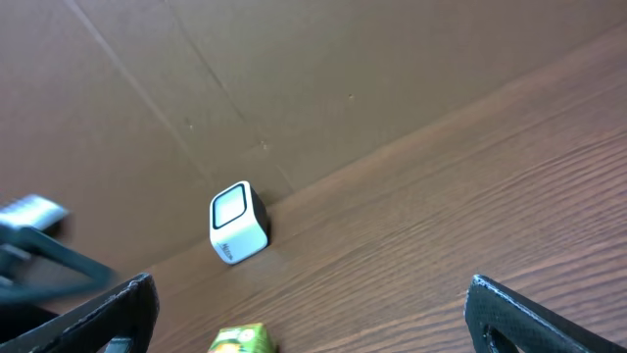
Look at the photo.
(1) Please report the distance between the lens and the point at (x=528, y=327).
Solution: 6.9 cm
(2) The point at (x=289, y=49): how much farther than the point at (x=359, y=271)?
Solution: 17.8 cm
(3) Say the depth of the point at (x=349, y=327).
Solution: 31.9 cm
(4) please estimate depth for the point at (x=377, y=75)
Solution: 56.8 cm
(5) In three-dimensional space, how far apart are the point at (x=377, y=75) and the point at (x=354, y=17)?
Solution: 10.6 cm
